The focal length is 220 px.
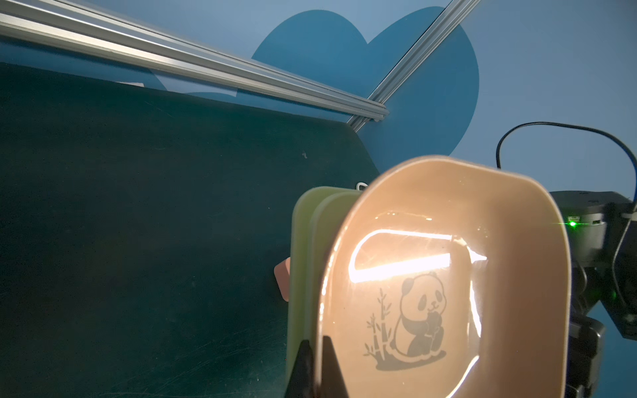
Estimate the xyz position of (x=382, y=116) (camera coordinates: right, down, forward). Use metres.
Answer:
(0.192, -0.260, 0.630)

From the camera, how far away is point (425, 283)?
14.4 centimetres

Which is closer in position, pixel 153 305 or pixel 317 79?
pixel 153 305

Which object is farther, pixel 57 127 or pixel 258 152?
pixel 258 152

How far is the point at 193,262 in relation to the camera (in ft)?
0.79

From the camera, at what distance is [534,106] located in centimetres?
45.4

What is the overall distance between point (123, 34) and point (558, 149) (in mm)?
719

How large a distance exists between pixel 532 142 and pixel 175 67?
65.6cm

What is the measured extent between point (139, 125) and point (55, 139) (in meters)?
0.07

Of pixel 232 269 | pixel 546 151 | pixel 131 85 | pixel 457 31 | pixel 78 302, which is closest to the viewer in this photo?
pixel 78 302

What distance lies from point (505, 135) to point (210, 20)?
0.59 m

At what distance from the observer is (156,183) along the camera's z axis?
251mm

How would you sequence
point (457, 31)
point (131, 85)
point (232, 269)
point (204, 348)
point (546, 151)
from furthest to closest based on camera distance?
point (457, 31) > point (546, 151) > point (131, 85) > point (232, 269) > point (204, 348)

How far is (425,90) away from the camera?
1.853ft

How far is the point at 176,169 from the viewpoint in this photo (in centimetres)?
27.2

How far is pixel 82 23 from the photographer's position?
0.21 metres

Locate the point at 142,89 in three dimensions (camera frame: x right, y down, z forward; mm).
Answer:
(-225, -154, 291)

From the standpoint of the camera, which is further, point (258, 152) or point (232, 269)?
point (258, 152)

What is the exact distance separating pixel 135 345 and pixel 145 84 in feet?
1.01

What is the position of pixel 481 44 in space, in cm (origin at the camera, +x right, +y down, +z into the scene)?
(36.3, -34.7, 48.6)

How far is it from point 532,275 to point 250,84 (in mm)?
395

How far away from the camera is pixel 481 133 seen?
51.3cm

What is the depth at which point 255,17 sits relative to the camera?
32.0 centimetres
